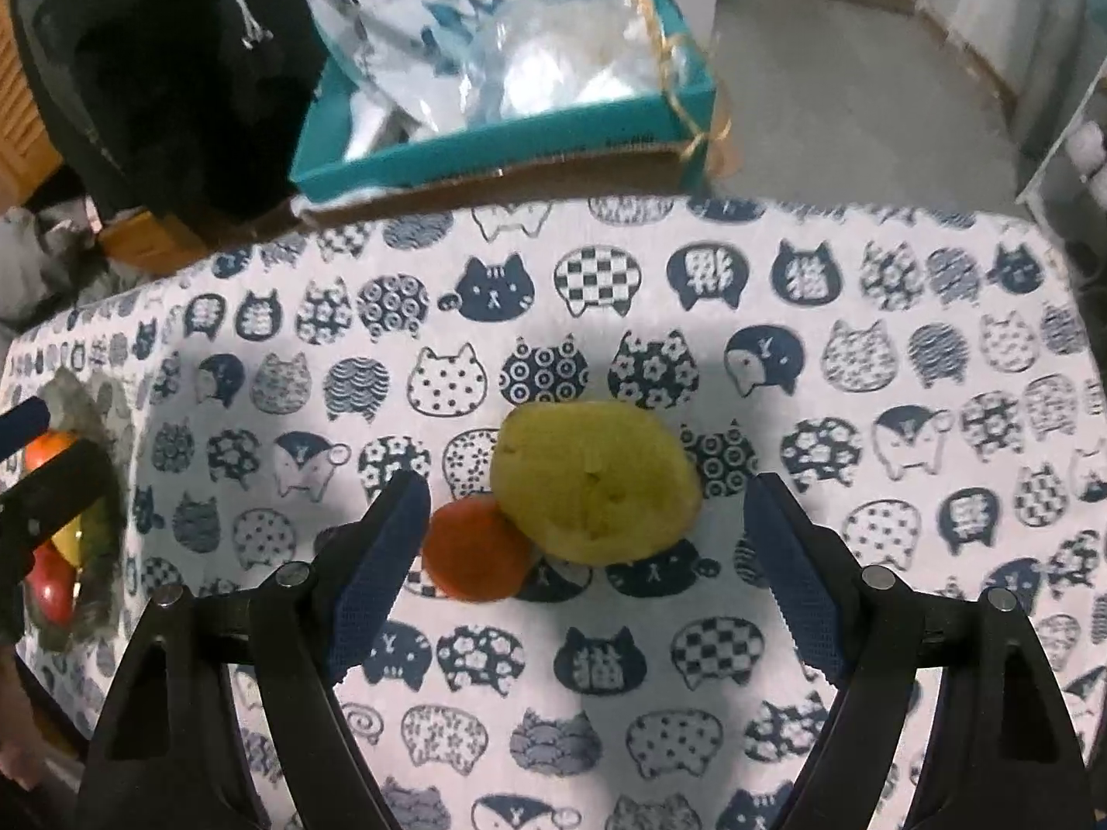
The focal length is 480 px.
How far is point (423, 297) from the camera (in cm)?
23.3
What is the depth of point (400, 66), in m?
0.34
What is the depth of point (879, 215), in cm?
21.7
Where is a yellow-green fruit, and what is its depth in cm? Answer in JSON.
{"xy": [597, 481], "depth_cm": 15.0}
